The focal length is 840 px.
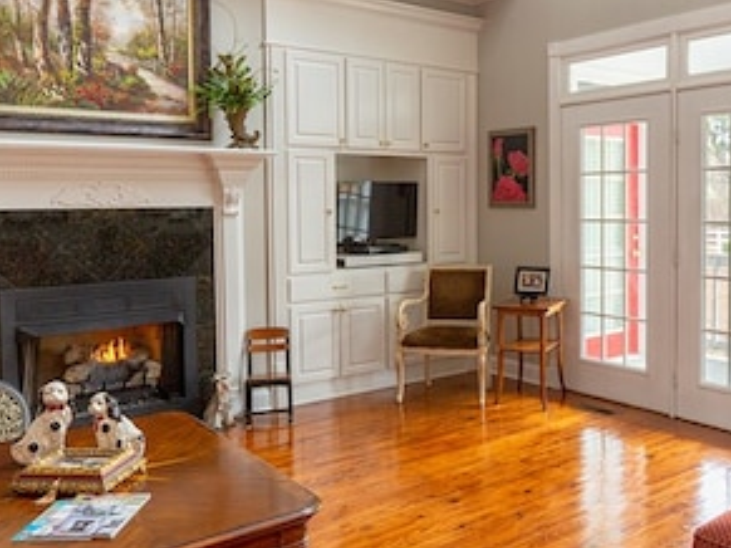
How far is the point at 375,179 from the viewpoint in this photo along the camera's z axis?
20.6 feet

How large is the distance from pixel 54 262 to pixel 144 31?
55.1 inches

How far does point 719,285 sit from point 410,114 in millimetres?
2471

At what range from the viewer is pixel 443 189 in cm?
617

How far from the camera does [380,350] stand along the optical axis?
234 inches

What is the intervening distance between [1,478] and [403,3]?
14.0ft

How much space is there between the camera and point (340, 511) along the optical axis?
3654 millimetres

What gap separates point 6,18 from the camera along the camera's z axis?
15.0 ft

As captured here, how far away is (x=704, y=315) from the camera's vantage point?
4757mm

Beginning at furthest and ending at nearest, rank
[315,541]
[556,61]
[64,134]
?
[556,61]
[64,134]
[315,541]

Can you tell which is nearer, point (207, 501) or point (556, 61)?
point (207, 501)

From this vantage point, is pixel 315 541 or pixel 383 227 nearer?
pixel 315 541

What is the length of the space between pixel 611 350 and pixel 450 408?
1.13 meters

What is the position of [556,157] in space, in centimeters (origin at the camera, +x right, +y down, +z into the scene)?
(131, -80, 566)

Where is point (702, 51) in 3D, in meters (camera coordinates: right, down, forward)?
(1.94, -1.28, 4.68)

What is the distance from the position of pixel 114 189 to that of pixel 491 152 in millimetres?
2715

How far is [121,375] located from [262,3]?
2.42m

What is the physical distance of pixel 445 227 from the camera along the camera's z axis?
619 centimetres

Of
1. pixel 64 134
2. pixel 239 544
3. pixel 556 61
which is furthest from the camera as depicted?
pixel 556 61

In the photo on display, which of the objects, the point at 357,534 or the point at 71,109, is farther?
the point at 71,109

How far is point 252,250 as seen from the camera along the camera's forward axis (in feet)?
17.7

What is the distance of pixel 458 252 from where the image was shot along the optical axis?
6.27 meters

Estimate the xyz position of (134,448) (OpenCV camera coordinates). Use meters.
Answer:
(-0.72, 0.55, 2.76)
